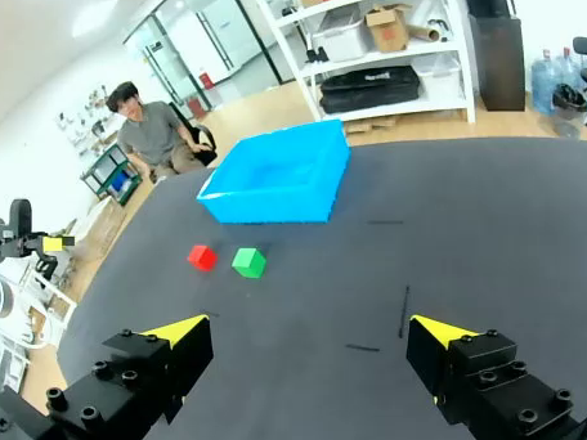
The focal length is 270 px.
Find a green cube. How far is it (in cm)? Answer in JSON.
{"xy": [249, 261], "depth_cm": 35.1}
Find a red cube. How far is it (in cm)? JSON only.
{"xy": [202, 257], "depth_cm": 40.4}
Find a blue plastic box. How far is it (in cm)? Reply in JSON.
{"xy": [279, 176], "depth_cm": 50.2}
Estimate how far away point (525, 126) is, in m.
1.30
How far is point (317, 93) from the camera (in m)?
1.89
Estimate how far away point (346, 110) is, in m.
1.81
